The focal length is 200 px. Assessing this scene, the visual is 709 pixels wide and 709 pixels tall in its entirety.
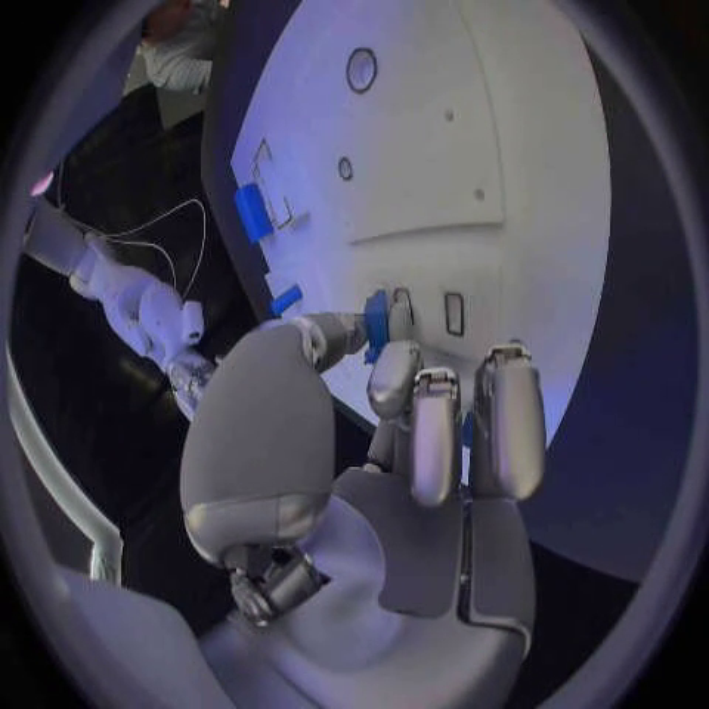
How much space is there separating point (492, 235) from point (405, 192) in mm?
48

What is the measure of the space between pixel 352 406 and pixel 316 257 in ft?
0.754

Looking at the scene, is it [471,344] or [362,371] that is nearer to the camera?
[471,344]

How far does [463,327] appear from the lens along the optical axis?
0.112 m

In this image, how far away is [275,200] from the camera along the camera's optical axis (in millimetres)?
158

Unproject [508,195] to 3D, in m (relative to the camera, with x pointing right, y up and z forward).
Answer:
(0.067, 0.056, 0.064)

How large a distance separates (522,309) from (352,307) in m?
0.140

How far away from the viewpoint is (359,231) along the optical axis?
13.0cm

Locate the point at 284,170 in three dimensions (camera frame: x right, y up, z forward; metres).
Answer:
(-0.062, 0.123, 0.135)

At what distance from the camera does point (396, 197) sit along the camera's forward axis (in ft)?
0.321

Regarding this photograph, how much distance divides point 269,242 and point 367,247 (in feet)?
0.613

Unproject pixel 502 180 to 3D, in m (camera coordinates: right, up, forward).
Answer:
(0.064, 0.061, 0.063)

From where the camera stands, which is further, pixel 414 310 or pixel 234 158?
pixel 234 158

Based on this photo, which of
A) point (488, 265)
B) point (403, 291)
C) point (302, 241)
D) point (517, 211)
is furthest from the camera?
point (302, 241)

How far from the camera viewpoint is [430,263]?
108 mm

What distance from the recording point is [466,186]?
7.1 centimetres

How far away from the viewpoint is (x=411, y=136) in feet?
0.242

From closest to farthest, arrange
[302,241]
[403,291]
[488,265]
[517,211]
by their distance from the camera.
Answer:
[517,211]
[488,265]
[403,291]
[302,241]

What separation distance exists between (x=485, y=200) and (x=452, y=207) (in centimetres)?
1.6

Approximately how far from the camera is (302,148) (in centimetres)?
12.1

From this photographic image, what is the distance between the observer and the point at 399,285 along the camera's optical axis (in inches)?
5.24

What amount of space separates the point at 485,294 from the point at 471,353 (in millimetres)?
34

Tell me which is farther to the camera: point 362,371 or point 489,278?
point 362,371
